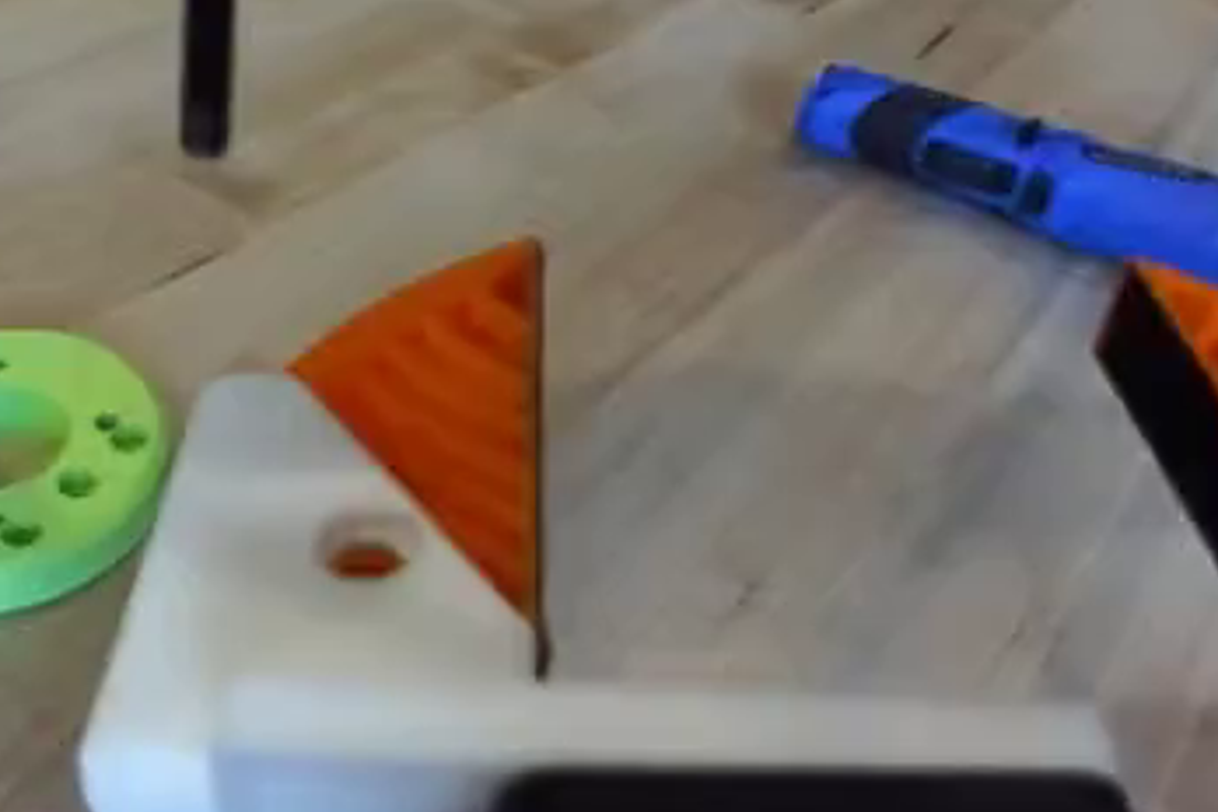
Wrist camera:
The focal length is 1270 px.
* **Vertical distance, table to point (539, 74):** 0 millimetres
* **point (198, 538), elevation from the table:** 221 millimetres
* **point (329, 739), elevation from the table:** 226 millimetres
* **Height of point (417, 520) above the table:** 223 millimetres
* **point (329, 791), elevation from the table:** 224 millimetres
